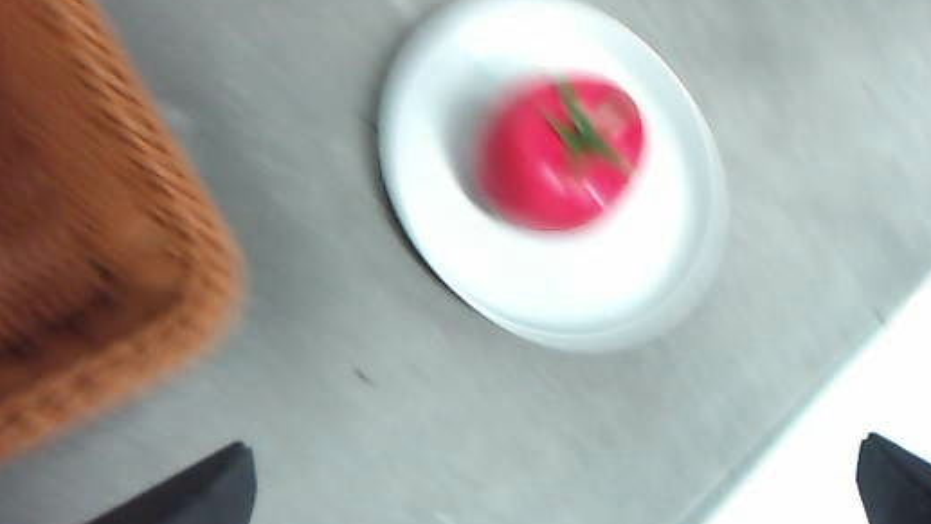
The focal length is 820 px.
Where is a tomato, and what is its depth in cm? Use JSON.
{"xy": [562, 155], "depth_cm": 35.9}
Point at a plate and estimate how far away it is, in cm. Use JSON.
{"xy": [663, 283], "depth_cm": 42.9}
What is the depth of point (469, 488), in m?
0.364
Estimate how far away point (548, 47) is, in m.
0.438
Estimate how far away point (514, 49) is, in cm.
42.8
